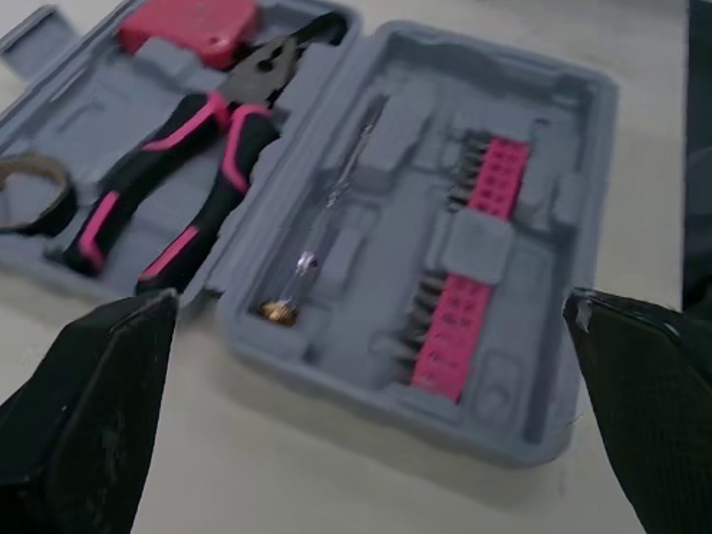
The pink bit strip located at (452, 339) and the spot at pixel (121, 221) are 12.9 cm apart.
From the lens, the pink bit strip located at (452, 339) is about 18.9 cm away.
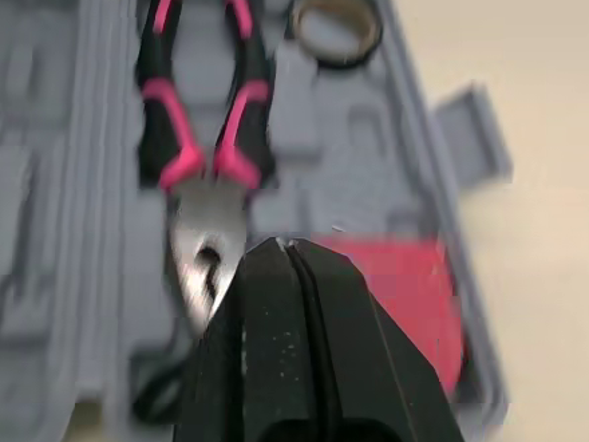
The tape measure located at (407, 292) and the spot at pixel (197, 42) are 13.0 cm apart.
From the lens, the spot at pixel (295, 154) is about 19.3 cm away.
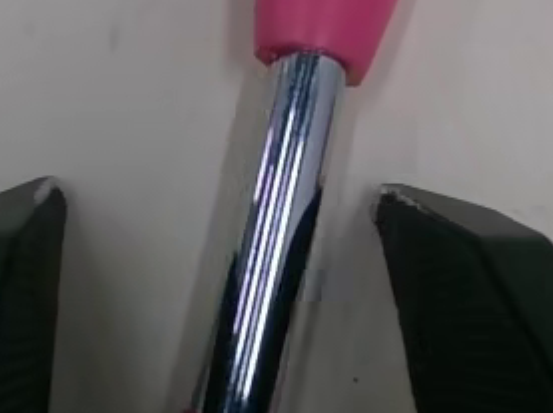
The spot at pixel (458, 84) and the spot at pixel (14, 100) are 5.9 cm apart.
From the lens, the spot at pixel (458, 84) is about 10.9 cm away.
